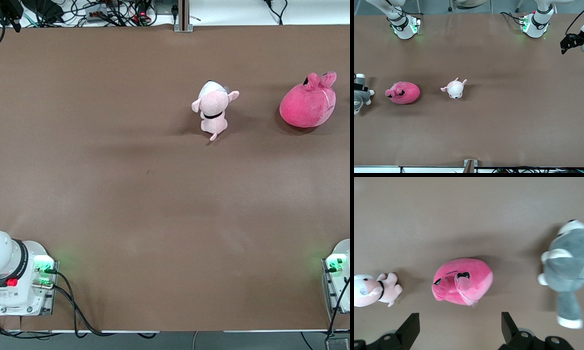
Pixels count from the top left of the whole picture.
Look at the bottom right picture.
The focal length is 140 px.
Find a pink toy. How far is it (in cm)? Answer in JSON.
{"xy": [461, 281], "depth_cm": 32.1}
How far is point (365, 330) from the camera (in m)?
0.735
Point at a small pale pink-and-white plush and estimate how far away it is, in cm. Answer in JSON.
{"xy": [374, 290], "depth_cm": 45.1}
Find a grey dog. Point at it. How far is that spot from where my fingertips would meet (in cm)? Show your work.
Where the fingertips would meet: at (460, 314), depth ≈ 16.4 cm
Grey dog: at (566, 278), depth ≈ 34.1 cm
Forward = object depth - fingertip depth = 34.1 - 16.4 = 17.7 cm
Right of the fingertips ≈ 24.9 cm
Down from the fingertips ≈ -2.4 cm
Straight-line distance = sqrt(forward^2 + right^2 + down^2) = sqrt(17.7^2 + 24.9^2 + (-2.4)^2) = 30.6 cm
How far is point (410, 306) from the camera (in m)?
0.619
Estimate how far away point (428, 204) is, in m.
0.477
